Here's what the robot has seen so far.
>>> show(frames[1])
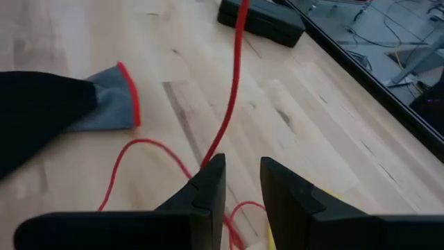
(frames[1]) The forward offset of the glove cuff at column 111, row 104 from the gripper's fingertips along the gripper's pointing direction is 4 in.
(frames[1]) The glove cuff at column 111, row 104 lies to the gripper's left.
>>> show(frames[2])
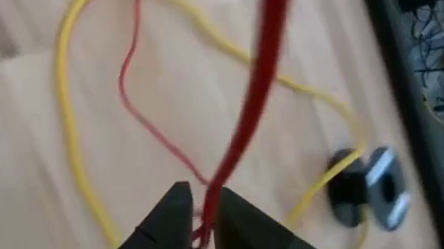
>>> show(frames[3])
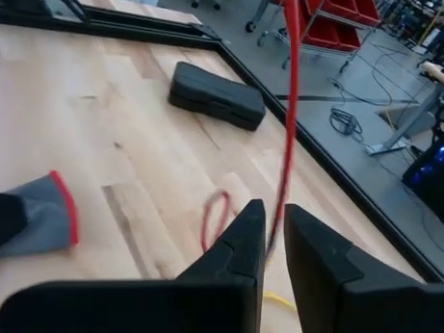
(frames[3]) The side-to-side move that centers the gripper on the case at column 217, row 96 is 2 in left.
